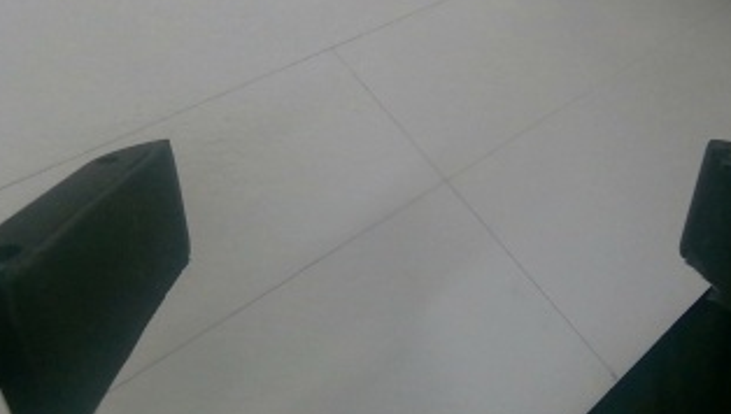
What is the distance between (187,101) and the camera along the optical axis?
23.3 centimetres

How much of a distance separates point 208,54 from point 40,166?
8.7 cm

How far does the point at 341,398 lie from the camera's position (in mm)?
180

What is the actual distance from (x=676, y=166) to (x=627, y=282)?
3.01 inches

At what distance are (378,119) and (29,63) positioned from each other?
157 millimetres

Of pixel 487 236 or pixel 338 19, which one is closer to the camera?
pixel 487 236

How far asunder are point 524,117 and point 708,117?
109 mm

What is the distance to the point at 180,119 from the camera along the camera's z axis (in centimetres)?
22.9

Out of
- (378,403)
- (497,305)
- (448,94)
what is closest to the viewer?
(378,403)

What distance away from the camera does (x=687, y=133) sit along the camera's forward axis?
25.6 centimetres

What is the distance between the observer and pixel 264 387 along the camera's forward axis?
18.0 cm

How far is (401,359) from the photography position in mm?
188

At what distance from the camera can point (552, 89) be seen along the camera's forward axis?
26.0 cm

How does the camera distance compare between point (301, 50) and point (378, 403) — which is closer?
point (378, 403)

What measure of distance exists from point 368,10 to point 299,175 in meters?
0.111

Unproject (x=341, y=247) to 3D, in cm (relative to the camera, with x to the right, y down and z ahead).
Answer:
(-1.0, 1.7, 20.8)

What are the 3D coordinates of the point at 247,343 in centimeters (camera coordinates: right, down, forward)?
(-4.2, 4.9, 18.6)

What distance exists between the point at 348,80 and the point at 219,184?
0.082 m

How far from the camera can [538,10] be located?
11.36 inches

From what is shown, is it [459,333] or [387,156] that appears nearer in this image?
[459,333]

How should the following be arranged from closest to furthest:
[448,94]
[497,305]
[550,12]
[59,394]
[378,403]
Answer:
[59,394] < [378,403] < [497,305] < [448,94] < [550,12]

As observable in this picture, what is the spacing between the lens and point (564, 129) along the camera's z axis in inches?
9.80

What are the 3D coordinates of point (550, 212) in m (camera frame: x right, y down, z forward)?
(0.085, 0.003, 0.225)
